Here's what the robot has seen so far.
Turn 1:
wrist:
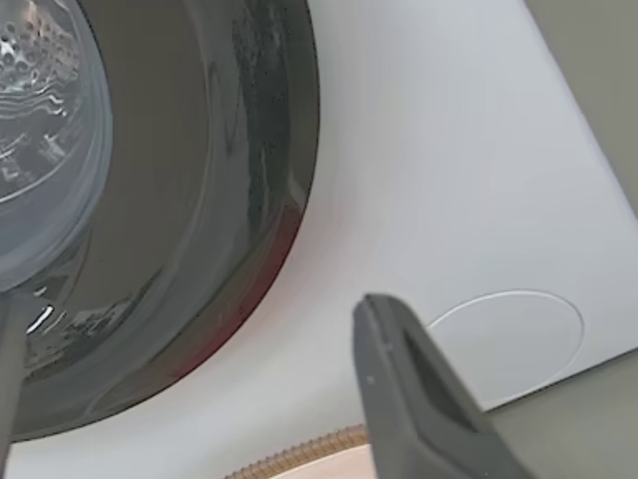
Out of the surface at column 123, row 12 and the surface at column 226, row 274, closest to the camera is the surface at column 123, row 12.
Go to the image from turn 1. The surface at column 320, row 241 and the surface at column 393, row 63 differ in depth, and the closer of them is the surface at column 393, row 63.
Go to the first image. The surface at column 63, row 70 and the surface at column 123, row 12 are 3.5 inches apart.
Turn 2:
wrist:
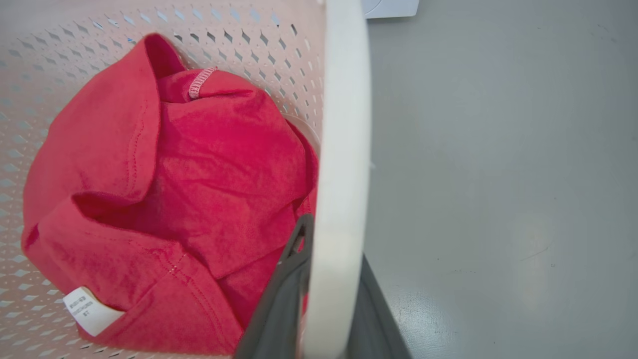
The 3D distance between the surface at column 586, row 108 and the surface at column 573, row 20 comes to 6.7 inches.
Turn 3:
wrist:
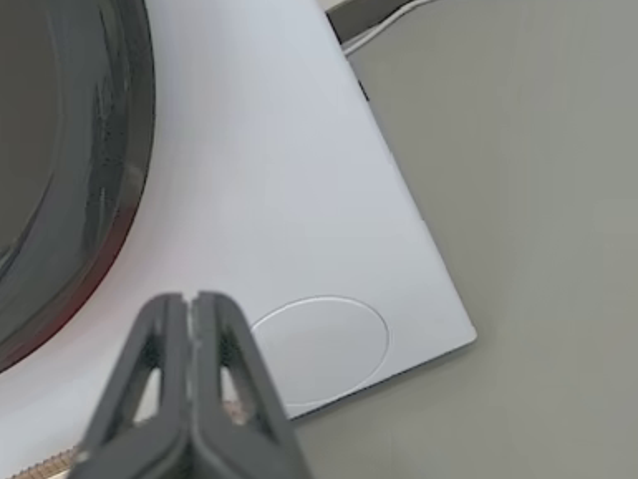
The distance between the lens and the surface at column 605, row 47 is 35.5 inches.
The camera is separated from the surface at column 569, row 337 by 26.0 inches.
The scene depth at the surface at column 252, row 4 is 17.5 inches.
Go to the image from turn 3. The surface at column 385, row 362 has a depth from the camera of 25.9 inches.
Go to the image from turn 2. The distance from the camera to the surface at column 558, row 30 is 14.5 inches.
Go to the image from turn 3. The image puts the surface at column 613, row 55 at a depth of 34.8 inches.
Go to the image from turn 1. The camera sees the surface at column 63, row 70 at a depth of 16.6 inches.
